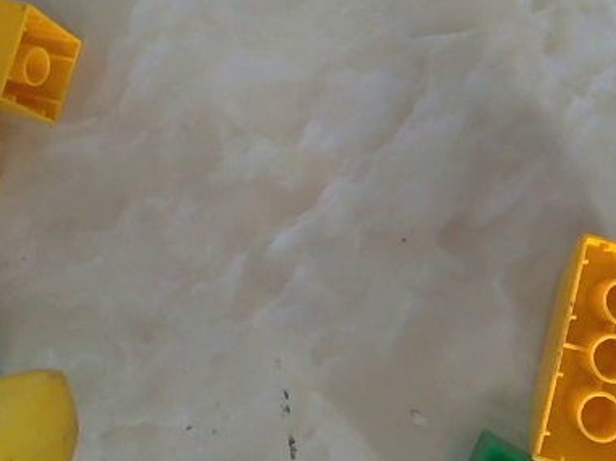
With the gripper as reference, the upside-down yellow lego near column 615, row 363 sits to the right.
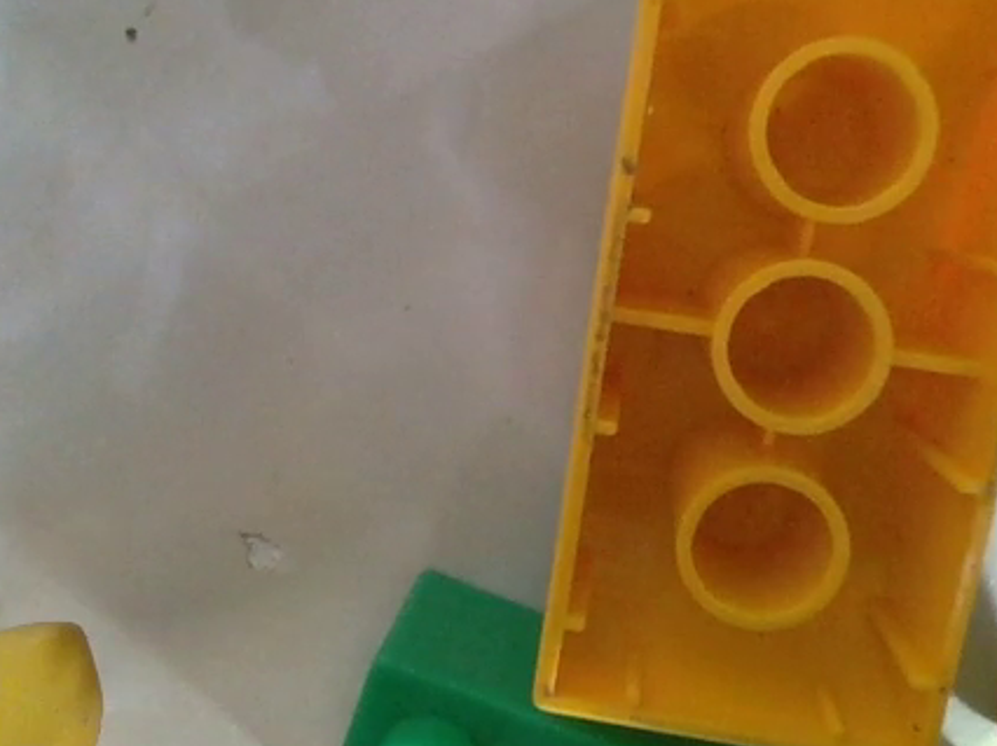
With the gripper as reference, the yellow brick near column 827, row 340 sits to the right.
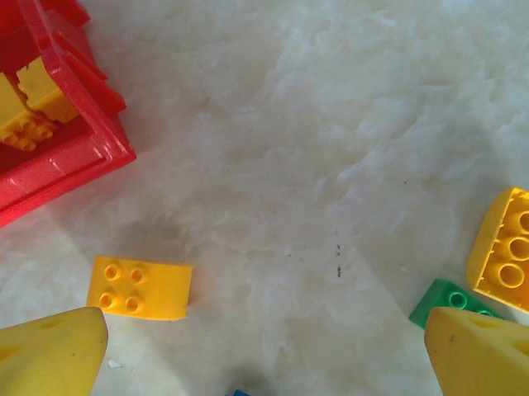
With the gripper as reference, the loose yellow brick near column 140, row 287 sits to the left.
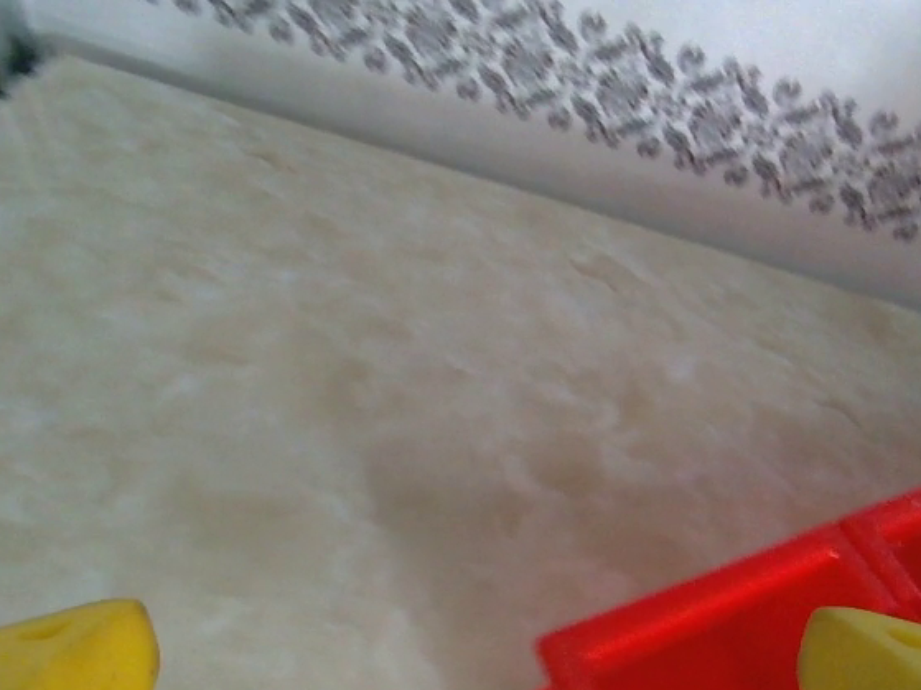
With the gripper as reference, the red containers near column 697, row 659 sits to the right.
